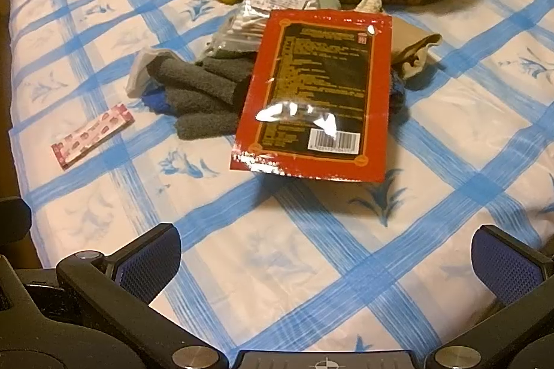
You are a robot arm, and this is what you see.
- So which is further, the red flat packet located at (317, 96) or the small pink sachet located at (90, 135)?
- The small pink sachet.
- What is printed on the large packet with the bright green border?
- The border of the large packet is red rather than green, and the packet bears lines of small text and a barcode.
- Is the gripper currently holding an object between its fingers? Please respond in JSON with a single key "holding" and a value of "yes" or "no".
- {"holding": "no"}
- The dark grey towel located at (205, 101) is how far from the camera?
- 0.400 m.
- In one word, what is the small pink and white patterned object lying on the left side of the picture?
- Sachet
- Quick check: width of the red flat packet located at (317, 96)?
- 0.111 m.
